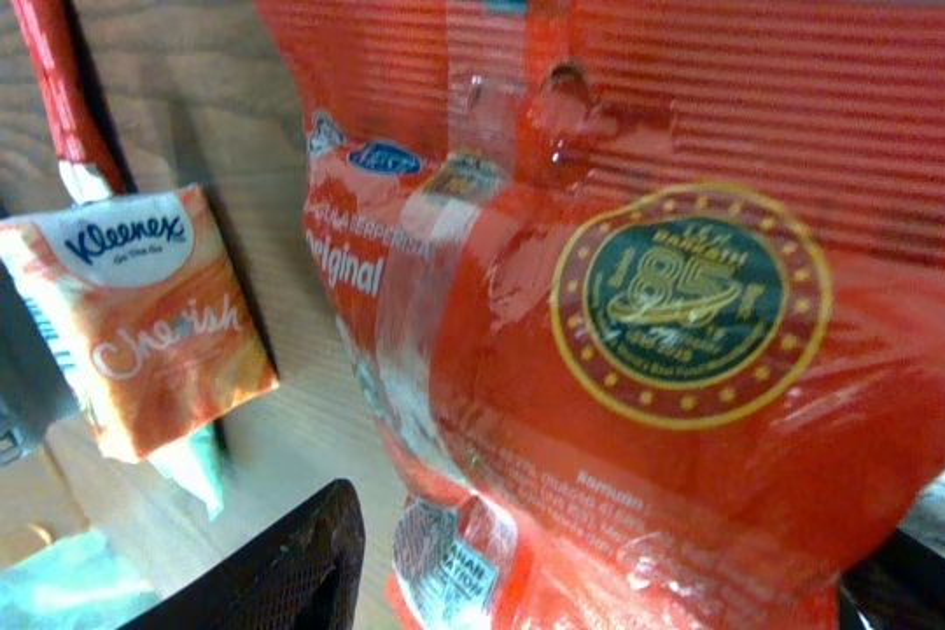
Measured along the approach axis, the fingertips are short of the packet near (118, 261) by 8 cm.
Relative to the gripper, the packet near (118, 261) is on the left.
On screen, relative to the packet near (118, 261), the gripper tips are lower.
